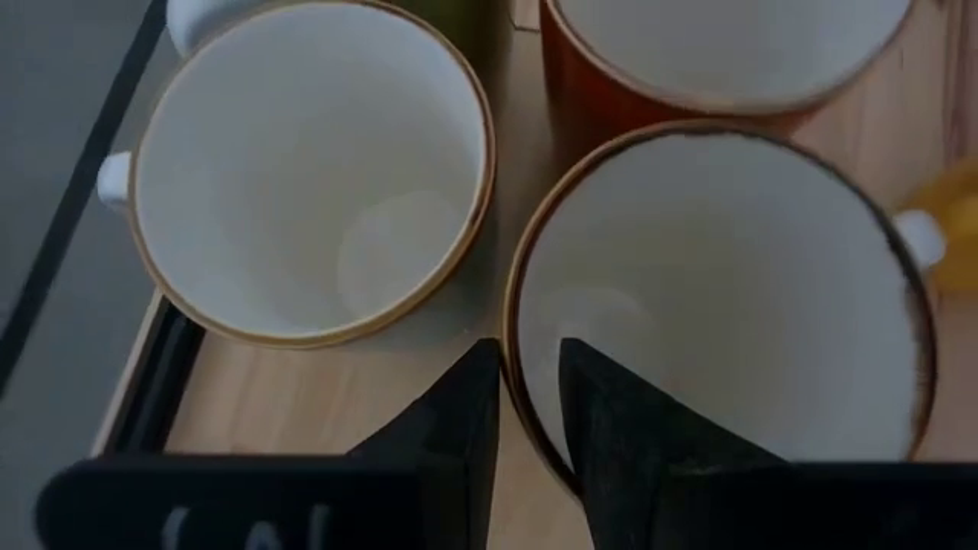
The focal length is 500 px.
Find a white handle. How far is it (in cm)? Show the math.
Position in the image: (113, 173)
Endpoints: (110, 207), (115, 154)
Apparent size = √((115 - 110)² + (207 - 154)²) = 53 px
True size ≈ 1.7 cm
Depth = focal length × true size / apparent size = 500 × 1.7 / 53 = 16.0 cm
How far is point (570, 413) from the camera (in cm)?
9.5
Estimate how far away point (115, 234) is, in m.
1.22
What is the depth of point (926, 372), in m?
0.10
